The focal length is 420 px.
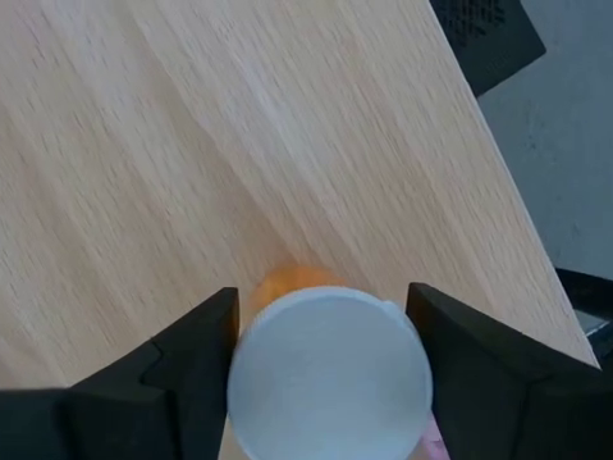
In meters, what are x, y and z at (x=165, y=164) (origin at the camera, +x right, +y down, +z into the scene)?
(-0.048, -0.022, 0.138)

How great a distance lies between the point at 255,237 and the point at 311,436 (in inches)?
2.88

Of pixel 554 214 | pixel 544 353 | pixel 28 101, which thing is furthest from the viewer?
pixel 554 214

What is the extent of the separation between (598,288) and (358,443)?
12.76 inches

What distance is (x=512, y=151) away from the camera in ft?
3.736

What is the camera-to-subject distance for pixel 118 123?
0.135m

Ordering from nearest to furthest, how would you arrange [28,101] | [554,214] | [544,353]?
[544,353], [28,101], [554,214]

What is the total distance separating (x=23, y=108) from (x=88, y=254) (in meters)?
0.053

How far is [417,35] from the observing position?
0.466ft

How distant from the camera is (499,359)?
69 millimetres

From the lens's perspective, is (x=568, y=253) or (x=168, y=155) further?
(x=568, y=253)

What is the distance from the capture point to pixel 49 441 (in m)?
0.035

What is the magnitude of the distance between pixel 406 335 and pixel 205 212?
8.4cm

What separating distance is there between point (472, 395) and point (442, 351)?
11mm

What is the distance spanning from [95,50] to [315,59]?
73 mm

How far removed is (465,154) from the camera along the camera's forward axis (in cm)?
14.7

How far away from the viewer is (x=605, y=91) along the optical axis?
45.33 inches

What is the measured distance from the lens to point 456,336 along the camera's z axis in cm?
8.1

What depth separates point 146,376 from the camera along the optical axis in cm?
5.9

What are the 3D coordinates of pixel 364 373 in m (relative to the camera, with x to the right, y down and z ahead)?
(0.011, 0.029, 0.083)

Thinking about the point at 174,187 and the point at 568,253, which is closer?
the point at 174,187

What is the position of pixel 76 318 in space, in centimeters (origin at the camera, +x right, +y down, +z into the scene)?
(-8.1, 3.1, 13.9)

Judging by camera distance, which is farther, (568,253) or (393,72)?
(568,253)
